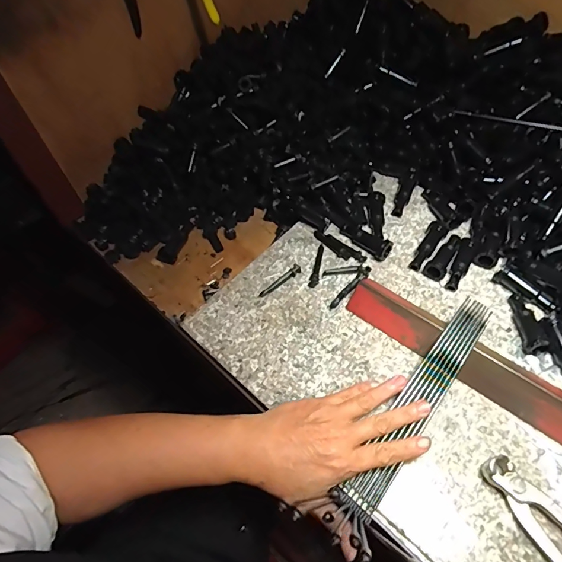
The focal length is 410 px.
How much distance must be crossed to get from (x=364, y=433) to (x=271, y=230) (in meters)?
0.305

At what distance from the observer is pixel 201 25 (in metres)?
0.567

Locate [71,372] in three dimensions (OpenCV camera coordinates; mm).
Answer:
(-681, 298, 1336)

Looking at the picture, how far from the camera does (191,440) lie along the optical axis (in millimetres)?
343

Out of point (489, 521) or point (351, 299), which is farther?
point (351, 299)

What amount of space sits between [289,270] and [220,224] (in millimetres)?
139

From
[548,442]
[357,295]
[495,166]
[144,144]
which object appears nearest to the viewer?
[548,442]

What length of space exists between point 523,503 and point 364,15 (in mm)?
699

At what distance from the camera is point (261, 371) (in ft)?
1.392

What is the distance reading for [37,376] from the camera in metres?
1.310

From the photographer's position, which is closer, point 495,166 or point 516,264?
point 516,264

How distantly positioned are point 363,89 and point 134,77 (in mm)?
324

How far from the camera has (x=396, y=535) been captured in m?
0.339

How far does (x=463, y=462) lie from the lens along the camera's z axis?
0.366 m

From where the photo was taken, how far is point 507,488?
1.130 feet

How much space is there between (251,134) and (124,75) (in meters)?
0.185

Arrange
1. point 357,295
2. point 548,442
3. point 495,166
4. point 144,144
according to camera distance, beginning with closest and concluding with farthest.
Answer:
point 548,442
point 357,295
point 495,166
point 144,144

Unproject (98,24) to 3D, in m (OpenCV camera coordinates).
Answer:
(-0.204, -0.285, 0.458)

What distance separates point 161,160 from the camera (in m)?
0.557

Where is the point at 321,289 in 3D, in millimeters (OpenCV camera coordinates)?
(46, 10, 477)

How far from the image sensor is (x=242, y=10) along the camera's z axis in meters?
0.594

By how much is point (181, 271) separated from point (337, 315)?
0.217 meters

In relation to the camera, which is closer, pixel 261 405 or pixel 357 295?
pixel 261 405
